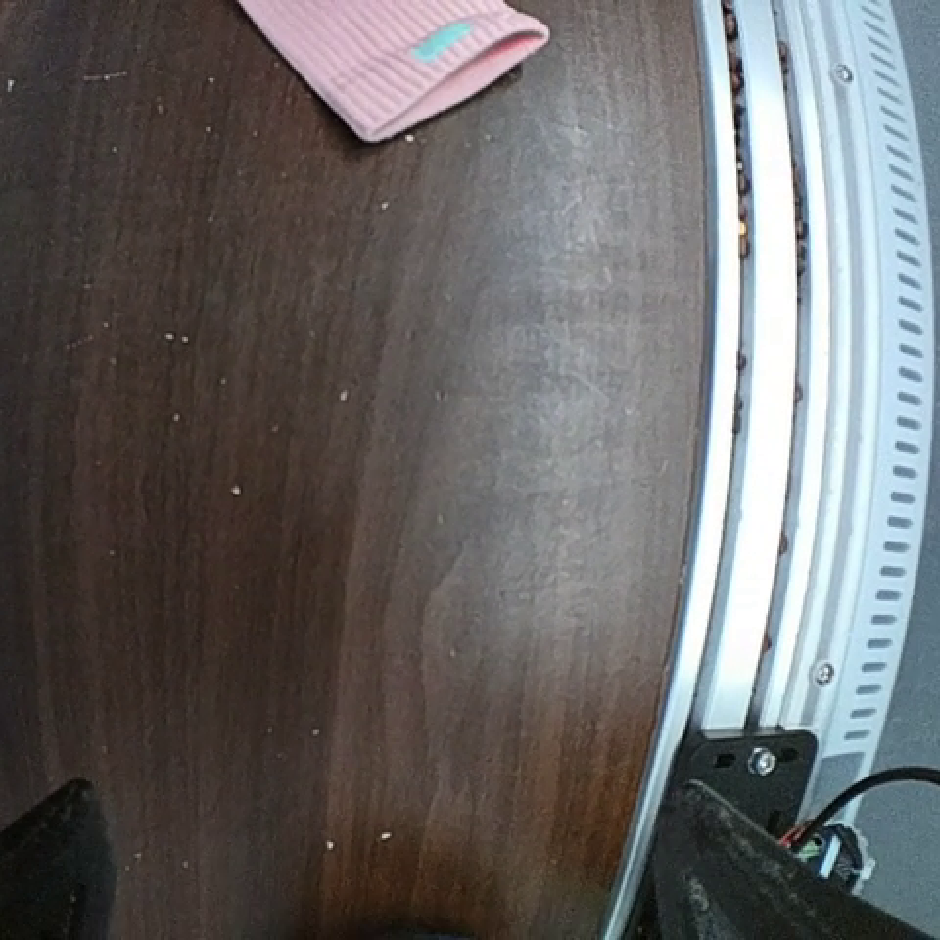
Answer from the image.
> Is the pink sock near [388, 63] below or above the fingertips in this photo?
Above.
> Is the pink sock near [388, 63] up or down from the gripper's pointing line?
Up.
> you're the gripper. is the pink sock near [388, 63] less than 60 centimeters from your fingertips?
Yes.
